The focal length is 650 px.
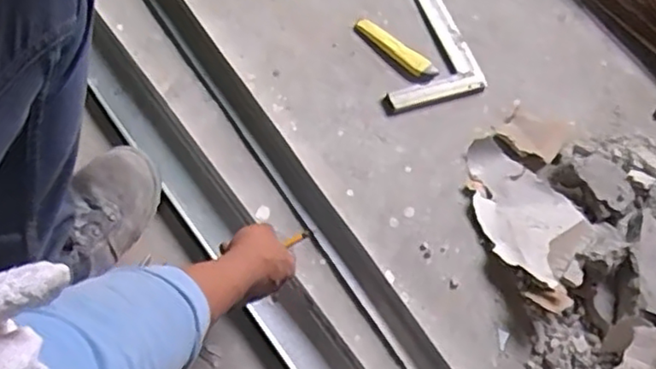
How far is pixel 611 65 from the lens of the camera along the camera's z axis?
3.507ft

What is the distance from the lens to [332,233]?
0.87 meters

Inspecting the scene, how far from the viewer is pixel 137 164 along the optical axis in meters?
0.84

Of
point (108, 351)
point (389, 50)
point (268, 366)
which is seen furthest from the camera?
point (389, 50)

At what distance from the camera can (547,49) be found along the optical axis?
1.08m

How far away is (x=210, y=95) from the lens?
3.172 feet

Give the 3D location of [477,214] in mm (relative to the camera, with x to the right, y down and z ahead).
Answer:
(208, 42, 910)

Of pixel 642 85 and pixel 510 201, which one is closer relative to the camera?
pixel 510 201

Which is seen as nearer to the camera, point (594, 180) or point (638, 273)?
point (638, 273)

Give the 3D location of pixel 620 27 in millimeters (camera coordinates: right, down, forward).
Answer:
(491, -263, 1092)

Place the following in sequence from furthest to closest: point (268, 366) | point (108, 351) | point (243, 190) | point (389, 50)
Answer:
point (389, 50) > point (243, 190) > point (268, 366) > point (108, 351)

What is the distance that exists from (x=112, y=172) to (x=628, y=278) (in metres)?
0.68

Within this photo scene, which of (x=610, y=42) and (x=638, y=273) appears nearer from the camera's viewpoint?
(x=638, y=273)

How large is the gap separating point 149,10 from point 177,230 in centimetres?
38.7

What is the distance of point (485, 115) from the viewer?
1.00m

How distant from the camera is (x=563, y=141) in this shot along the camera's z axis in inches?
38.39

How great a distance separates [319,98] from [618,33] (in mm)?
526

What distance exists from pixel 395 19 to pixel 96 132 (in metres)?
0.50

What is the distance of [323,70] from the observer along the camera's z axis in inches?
39.98

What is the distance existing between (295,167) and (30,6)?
1.519 ft

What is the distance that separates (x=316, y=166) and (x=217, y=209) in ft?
0.50

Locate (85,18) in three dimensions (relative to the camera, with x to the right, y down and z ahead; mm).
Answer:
(-204, -140, 550)

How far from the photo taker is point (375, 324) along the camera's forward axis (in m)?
0.83
